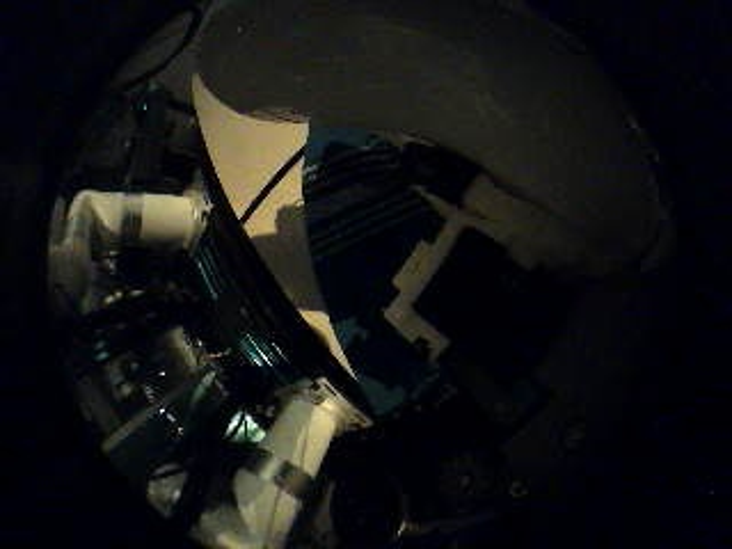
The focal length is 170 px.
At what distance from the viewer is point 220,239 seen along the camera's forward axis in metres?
0.257

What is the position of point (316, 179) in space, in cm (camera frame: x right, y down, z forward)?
(-3.8, -7.3, 12.7)

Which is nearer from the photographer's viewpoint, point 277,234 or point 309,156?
point 309,156

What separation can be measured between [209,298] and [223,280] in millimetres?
82

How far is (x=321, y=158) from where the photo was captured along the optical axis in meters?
0.122

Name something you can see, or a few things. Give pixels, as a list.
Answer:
- striped cloth (360, 223)

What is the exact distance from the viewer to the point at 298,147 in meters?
0.150

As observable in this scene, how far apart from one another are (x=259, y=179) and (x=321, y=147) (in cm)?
9.6

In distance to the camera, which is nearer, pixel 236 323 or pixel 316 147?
pixel 316 147

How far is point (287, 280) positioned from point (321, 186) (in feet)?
0.345

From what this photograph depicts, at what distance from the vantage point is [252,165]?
0.166m

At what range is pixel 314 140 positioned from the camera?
12.0 centimetres

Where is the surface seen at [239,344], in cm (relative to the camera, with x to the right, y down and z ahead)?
(-26.1, 15.5, 29.3)

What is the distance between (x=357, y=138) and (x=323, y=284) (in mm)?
120

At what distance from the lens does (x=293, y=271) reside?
0.174 m

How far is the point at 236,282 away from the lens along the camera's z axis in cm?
26.2

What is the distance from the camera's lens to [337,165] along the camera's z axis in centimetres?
12.2
